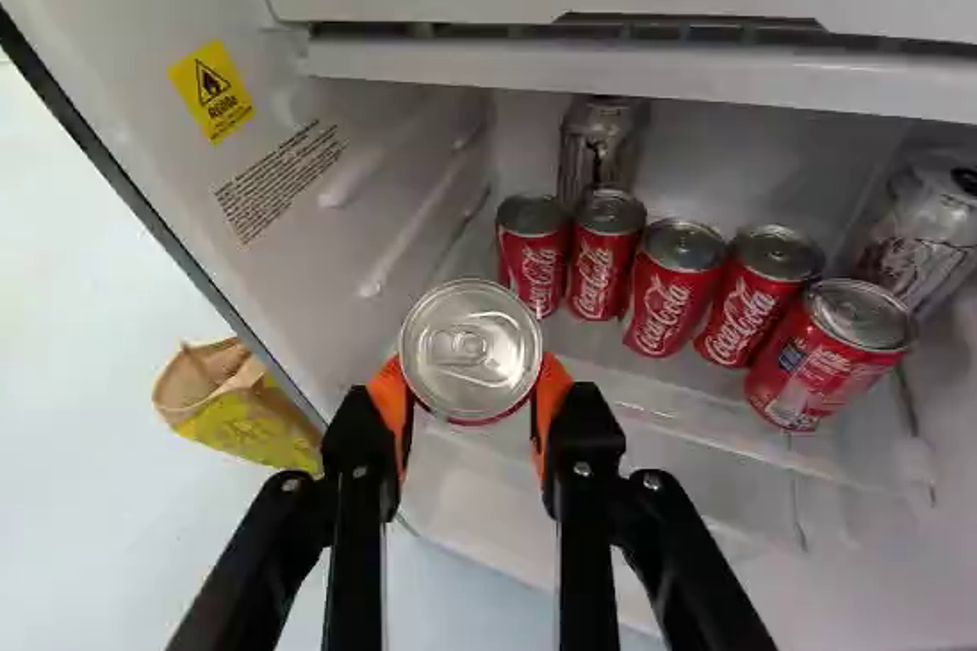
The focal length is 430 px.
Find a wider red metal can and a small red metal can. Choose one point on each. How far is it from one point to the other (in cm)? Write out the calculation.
Wider red metal can: pixel (817, 366), depth ≈ 25.0 cm
Small red metal can: pixel (532, 268), depth ≈ 33.0 cm
Offset in the image plane ≈ 17.0 cm
Depth offset = 33.0 − 25.0 = 8.0 cm
Total distance = √(offset in the image plane² + depth offset²) = √(17.0² + 8.0²) = 18.8 cm
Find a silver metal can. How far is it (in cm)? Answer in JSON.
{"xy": [598, 147], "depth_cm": 33.9}
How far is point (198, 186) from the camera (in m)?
0.186
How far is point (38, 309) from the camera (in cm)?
103.3
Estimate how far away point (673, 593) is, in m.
0.102
